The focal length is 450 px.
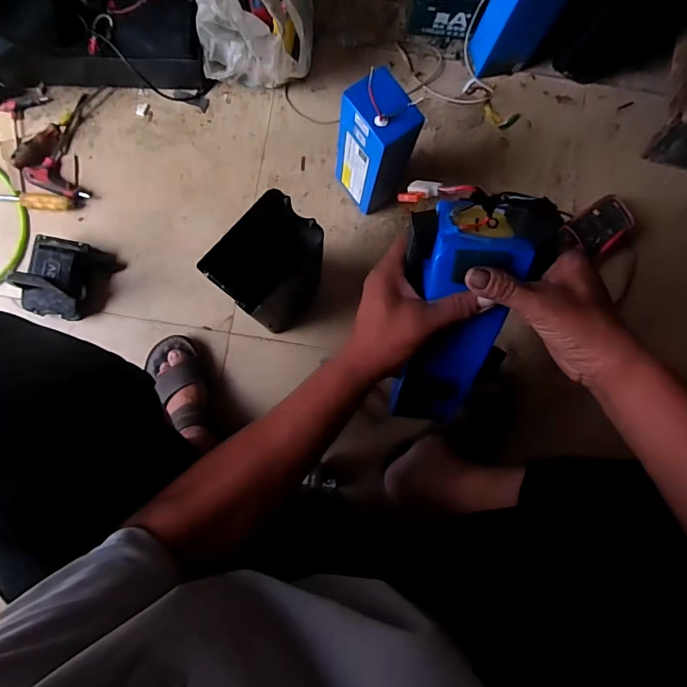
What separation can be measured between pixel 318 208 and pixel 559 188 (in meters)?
0.464

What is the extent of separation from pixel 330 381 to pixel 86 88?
0.847 m

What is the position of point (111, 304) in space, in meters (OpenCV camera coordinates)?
(-0.424, -0.072, 0.798)

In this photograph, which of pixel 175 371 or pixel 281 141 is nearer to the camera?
pixel 175 371

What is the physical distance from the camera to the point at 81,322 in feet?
2.563

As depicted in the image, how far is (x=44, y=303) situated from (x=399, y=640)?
0.769 metres

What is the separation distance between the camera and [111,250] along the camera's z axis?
2.631 feet

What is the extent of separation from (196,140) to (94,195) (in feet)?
0.709

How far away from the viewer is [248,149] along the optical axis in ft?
2.741

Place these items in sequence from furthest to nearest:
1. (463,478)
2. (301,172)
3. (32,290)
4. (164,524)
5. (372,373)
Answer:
1. (301,172)
2. (32,290)
3. (463,478)
4. (372,373)
5. (164,524)

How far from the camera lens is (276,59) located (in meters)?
0.663

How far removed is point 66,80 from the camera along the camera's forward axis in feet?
2.633

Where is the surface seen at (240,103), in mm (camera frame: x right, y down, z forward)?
(-201, -467, 845)

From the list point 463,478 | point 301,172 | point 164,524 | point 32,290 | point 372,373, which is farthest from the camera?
point 301,172

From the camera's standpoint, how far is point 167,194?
0.819 m

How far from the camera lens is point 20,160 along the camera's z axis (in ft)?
2.546

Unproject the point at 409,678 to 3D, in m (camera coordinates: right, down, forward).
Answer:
(0.030, 0.157, 0.218)

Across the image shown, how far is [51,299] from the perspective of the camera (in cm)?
74.0

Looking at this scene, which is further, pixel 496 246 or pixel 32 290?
pixel 32 290

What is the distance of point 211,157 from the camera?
0.834 metres

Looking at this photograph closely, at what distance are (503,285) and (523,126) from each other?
2.190 ft

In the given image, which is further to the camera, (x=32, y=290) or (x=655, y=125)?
(x=655, y=125)

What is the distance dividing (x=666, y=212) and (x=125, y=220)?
3.403 ft
